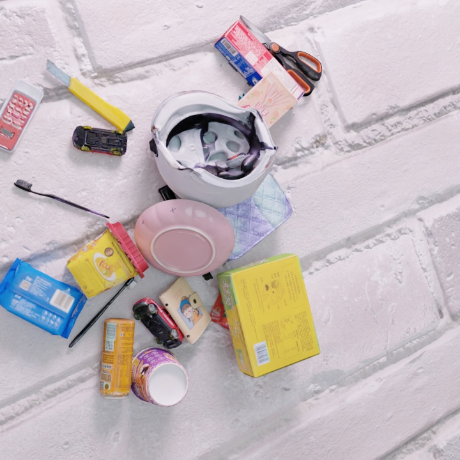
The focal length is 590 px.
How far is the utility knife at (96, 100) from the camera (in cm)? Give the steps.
Edge pixels: (47, 61), (132, 129)
Physical span across the view ~ 21.0 cm
Apparent span = sqrt((132 - 47)**2 + (129 - 61)**2) = 109 px
Depth = focal length * physical span / apparent span = 590 * 21.0 / 109 = 113.7 cm
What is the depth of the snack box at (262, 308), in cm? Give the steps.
Edge pixels: (256, 263), (282, 367)
Physical span across the view ~ 21.4 cm
Apparent span = sqrt((282 - 256)**2 + (367 - 263)**2) = 107 px
Depth = focal length * physical span / apparent span = 590 * 21.4 / 107 = 118.0 cm
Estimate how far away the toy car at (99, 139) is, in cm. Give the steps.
Edge pixels: (72, 136), (127, 144)
Physical span across the view ~ 10.6 cm
Apparent span = sqrt((127 - 72)**2 + (144 - 136)**2) = 56 px
Depth = focal length * physical span / apparent span = 590 * 10.6 / 56 = 111.7 cm
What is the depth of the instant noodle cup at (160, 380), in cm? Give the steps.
Edge pixels: (160, 347), (160, 406)
Physical span across the view ~ 11.2 cm
Apparent span = 406 - 347 = 59 px
Depth = focal length * physical span / apparent span = 590 * 11.2 / 59 = 112.0 cm
